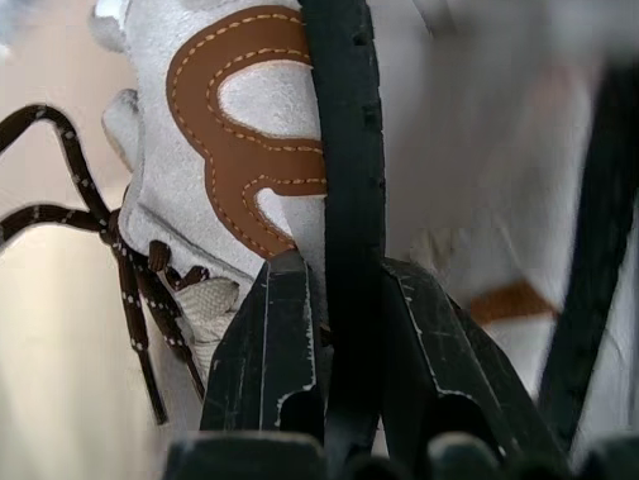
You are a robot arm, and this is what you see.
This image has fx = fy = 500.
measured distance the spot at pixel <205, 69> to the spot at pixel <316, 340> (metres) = 0.06
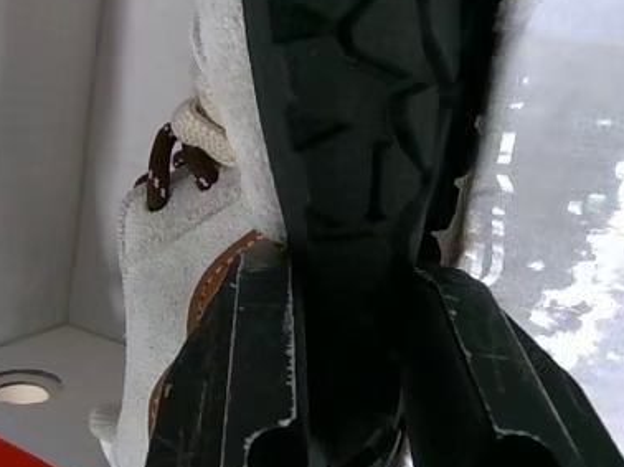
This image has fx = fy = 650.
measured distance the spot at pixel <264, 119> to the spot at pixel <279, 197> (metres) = 0.01
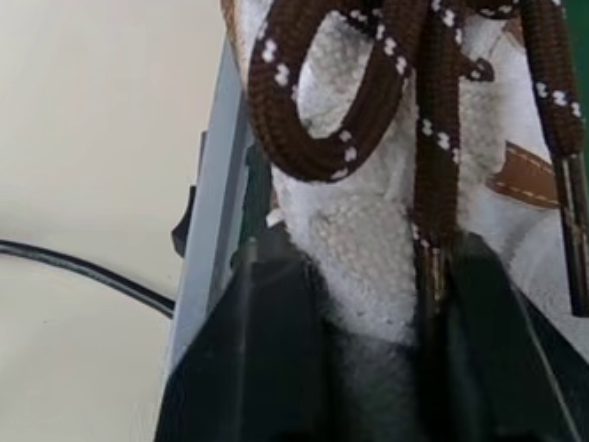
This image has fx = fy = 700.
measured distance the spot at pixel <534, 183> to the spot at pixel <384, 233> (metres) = 0.03
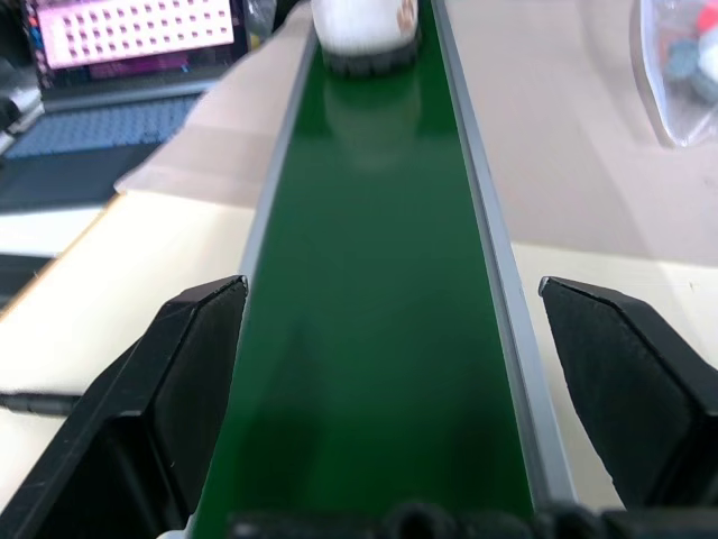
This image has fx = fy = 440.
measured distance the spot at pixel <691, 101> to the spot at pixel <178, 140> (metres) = 0.36
